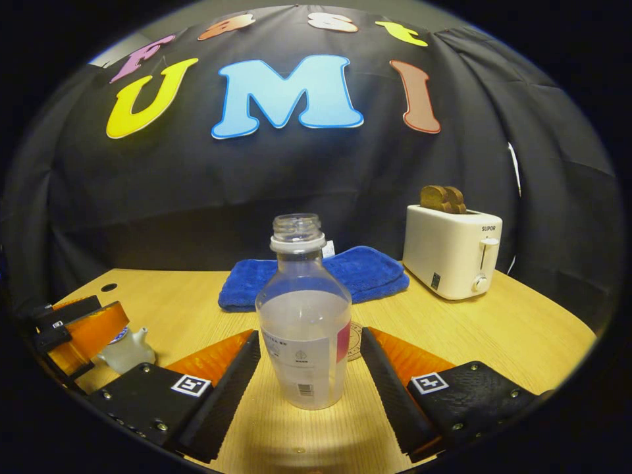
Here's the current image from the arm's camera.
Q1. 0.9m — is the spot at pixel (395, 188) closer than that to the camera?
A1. yep

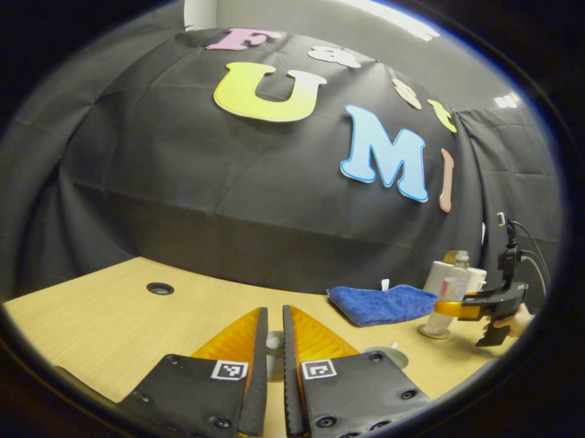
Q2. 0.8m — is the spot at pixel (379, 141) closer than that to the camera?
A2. yep

